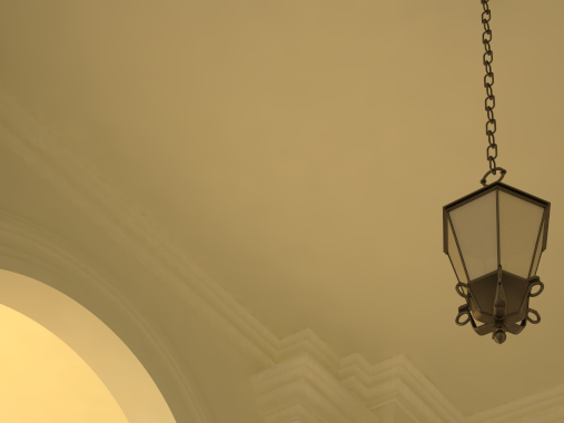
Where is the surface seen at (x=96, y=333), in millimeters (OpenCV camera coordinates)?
(-1208, 783, 6330)

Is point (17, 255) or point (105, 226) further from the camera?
point (105, 226)

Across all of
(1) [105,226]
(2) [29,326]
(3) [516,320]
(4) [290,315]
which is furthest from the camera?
(2) [29,326]

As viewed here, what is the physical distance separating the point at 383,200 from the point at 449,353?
5.41ft

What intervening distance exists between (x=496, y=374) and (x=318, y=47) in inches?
127

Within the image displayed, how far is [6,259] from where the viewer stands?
5.83 meters

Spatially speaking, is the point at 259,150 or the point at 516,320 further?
the point at 259,150

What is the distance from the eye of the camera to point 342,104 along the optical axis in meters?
6.22

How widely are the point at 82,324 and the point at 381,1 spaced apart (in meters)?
2.67

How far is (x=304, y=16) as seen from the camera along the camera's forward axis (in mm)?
5862

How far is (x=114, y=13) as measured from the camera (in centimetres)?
599

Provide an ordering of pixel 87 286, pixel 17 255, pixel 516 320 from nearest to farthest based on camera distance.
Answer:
1. pixel 516 320
2. pixel 17 255
3. pixel 87 286

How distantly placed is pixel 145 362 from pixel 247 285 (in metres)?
1.24

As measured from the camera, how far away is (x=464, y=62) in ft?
19.5

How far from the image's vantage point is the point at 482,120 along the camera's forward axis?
6.19 metres

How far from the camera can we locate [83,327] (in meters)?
6.31

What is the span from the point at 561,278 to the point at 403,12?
2375mm

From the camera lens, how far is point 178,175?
265 inches

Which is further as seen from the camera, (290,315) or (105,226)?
(290,315)

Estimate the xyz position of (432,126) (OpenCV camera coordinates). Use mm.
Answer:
(932, -512, 6258)

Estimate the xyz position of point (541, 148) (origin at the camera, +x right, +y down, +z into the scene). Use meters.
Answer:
(1.62, -0.38, 6.28)

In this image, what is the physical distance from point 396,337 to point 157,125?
8.28ft

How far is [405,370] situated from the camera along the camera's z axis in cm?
773
